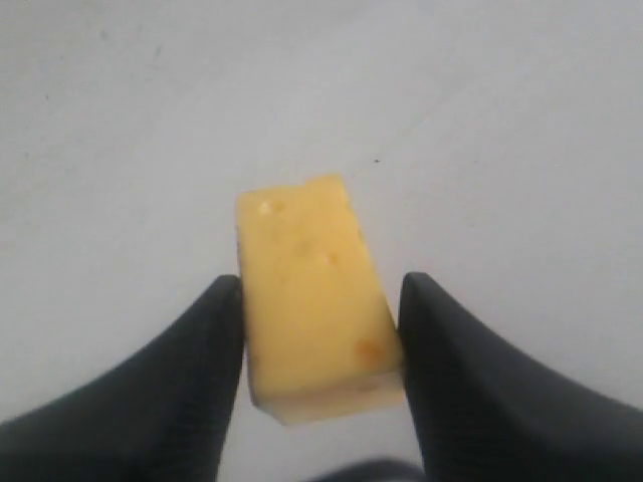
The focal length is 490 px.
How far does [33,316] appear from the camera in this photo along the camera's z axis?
0.228 m

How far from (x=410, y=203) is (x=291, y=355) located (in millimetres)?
129

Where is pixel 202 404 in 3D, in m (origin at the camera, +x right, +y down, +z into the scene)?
(-0.023, 0.036, 0.096)

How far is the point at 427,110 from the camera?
227 millimetres

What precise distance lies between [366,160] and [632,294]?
0.410 feet

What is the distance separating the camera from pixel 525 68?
0.741ft

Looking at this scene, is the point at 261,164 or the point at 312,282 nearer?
the point at 312,282

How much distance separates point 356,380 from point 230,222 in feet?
0.443

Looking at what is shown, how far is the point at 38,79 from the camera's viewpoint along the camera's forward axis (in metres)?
0.245

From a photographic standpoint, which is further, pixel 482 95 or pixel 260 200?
pixel 482 95

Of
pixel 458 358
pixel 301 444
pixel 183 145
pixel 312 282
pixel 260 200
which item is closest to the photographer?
pixel 458 358

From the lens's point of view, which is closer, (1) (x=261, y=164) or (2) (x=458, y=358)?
(2) (x=458, y=358)

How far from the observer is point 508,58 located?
227 mm

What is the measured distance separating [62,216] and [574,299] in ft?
0.759

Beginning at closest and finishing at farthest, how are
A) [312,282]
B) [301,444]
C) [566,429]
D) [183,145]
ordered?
1. [566,429]
2. [312,282]
3. [301,444]
4. [183,145]

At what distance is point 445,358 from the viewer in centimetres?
9.2

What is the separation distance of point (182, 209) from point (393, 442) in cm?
13.8

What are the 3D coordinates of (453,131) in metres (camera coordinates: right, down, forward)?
(0.061, -0.040, 0.224)

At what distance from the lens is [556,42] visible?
0.742 feet

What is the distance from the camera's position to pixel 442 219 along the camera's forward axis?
0.719 feet

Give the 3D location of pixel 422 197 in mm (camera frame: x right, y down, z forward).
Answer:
(46, -10, 221)

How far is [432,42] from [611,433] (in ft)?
0.665

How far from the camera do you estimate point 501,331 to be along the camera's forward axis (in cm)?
21.0
